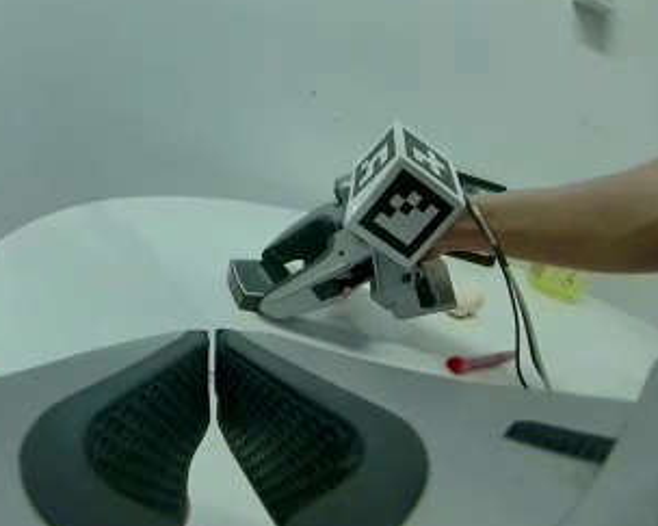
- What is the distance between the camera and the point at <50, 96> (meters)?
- ~0.525 metres
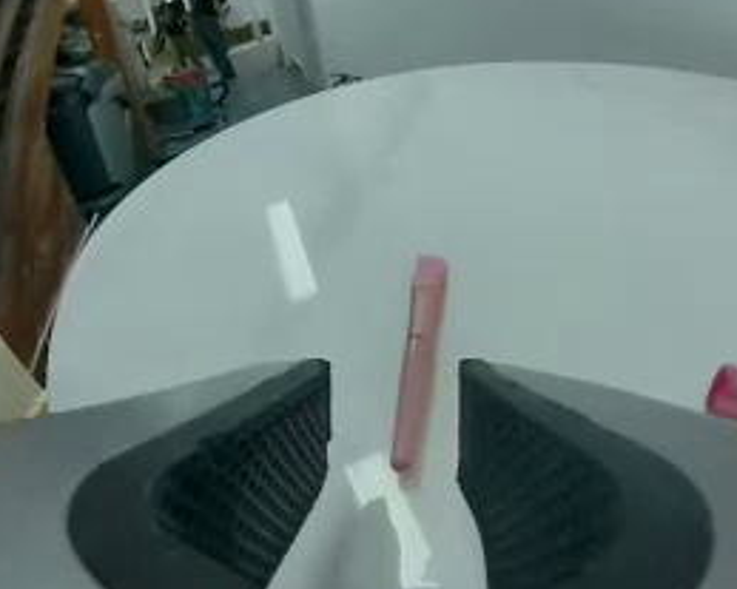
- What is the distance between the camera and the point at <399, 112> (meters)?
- ~0.386 metres
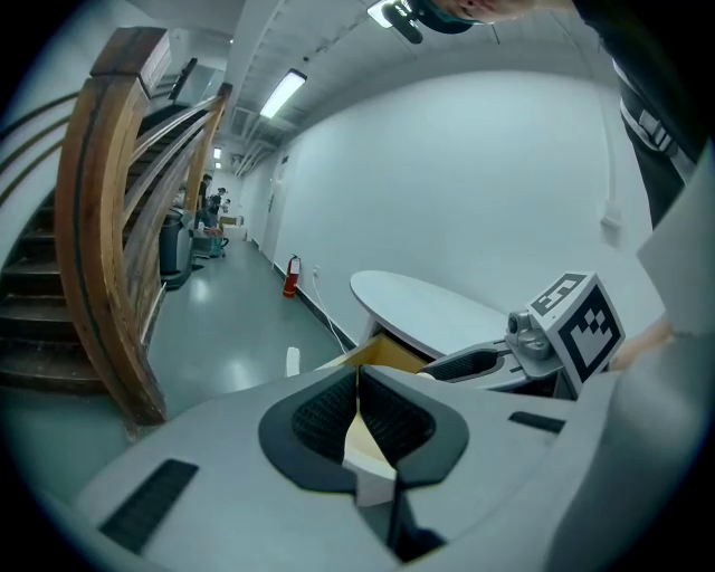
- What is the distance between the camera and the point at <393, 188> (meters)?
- ~1.018 metres
